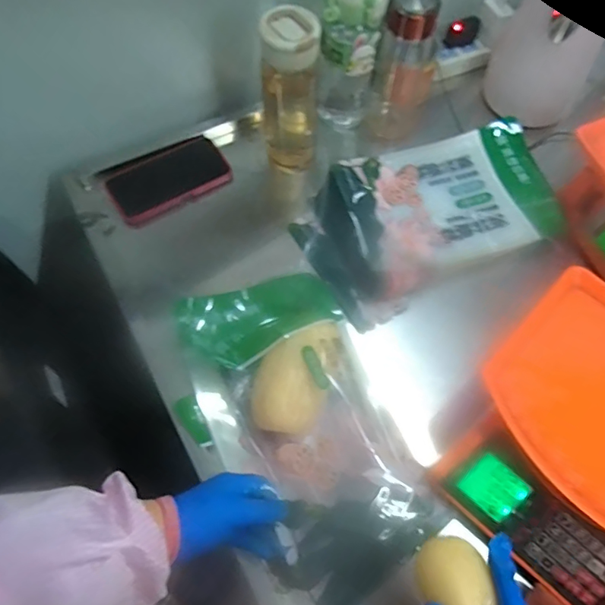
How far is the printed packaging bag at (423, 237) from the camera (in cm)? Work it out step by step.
Edge pixels: (312, 268), (533, 156)
Actual span: about 35.3 cm
Span in the image = sqrt((533 - 312)^2 + (268 - 156)^2) = 248 px
Focal length: about 490 px
Distance = focal length * actual span / span in the image = 490 * 35.3 / 248 = 69.7 cm
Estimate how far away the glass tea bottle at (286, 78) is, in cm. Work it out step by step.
Edge pixels: (289, 4), (289, 172)
Actual span: about 22.8 cm
Span in the image = 172 - 4 = 168 px
Distance = focal length * actual span / span in the image = 490 * 22.8 / 168 = 66.5 cm
